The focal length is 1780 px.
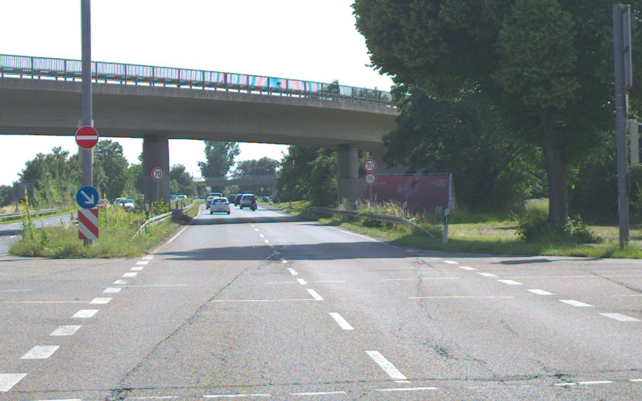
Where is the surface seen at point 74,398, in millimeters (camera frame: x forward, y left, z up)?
(13327, 1858, -1482)

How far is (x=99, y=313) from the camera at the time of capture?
23235mm

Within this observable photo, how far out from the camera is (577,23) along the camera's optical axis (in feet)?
168

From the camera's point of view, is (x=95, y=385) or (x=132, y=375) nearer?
(x=95, y=385)

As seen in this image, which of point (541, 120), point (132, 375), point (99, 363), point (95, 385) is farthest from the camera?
point (541, 120)

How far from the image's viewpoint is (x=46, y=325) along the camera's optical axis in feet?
69.7

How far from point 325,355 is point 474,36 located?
39422 mm

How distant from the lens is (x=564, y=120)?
57077mm

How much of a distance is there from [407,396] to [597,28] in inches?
1627

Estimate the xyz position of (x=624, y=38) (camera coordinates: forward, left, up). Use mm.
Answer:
(51860, -8745, 4644)

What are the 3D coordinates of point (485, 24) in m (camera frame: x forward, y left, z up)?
(53.99, -4.95, 5.29)

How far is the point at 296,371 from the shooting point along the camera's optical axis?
15468 millimetres

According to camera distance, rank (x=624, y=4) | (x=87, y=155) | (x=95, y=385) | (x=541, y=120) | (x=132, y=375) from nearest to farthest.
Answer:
(x=95, y=385)
(x=132, y=375)
(x=87, y=155)
(x=624, y=4)
(x=541, y=120)

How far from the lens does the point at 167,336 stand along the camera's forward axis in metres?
19.5

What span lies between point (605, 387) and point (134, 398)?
12.5 ft

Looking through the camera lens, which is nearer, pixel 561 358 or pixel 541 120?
pixel 561 358

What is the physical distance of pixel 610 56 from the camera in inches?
2120

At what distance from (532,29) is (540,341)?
33.8 metres

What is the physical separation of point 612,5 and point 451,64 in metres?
7.02

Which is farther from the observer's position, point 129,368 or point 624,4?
point 624,4

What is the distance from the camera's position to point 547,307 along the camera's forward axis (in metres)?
24.2

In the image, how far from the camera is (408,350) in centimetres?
1763

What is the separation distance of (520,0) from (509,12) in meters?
0.64
